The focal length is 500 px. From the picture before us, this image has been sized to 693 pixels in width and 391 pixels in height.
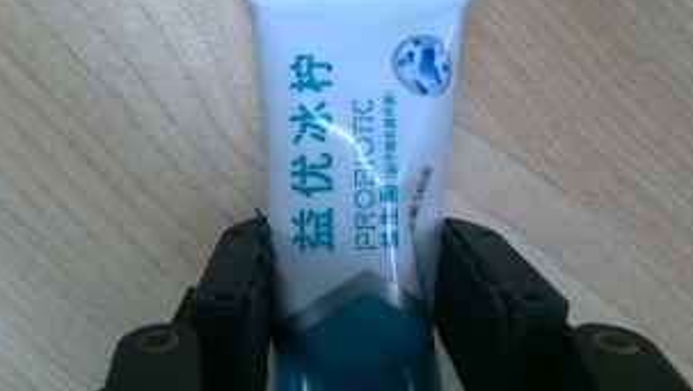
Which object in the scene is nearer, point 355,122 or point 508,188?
point 355,122

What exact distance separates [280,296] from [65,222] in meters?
0.057

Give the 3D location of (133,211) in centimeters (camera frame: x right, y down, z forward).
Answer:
(-4.7, 0.4, 10.7)

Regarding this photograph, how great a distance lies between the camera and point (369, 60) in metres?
0.085

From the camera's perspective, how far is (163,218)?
0.353ft

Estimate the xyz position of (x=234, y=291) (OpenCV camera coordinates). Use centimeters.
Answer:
(-1.6, 1.4, 6.9)

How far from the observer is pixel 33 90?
106 millimetres

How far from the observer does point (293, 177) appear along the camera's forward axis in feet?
0.272

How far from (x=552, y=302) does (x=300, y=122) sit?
4.7cm

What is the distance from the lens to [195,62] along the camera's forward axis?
0.360ft

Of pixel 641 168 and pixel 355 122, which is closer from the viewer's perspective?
pixel 355 122

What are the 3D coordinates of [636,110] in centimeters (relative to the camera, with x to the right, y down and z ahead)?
(6.6, -1.9, 11.9)

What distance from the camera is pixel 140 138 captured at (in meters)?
0.108

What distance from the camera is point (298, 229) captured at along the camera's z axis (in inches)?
3.24

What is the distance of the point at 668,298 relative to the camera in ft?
0.387

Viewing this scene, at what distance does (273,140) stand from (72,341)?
0.067 metres

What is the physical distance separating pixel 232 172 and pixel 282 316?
4.0 cm

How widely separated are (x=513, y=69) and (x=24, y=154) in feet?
0.364

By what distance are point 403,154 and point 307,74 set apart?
0.021 m

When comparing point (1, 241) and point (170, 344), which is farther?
point (1, 241)

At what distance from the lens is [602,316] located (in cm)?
11.6
